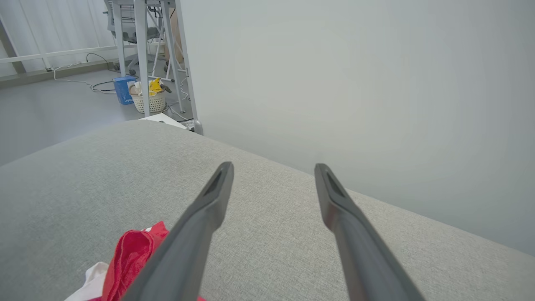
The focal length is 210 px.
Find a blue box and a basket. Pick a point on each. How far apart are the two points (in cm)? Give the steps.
Blue box: at (125, 82), depth ≈ 165.7 cm
Basket: at (156, 99), depth ≈ 148.6 cm
Difference in the image plane ≈ 40.7 cm
Depth difference = 165.7 - 148.6 = 17.1 cm
Straight-line distance = sqrt(difference in the image plane^2 + depth difference^2) = sqrt(40.7^2 + 17.1^2) = 44.1 cm
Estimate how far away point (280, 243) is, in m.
0.279
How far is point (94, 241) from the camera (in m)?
0.271
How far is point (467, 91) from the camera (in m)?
0.376
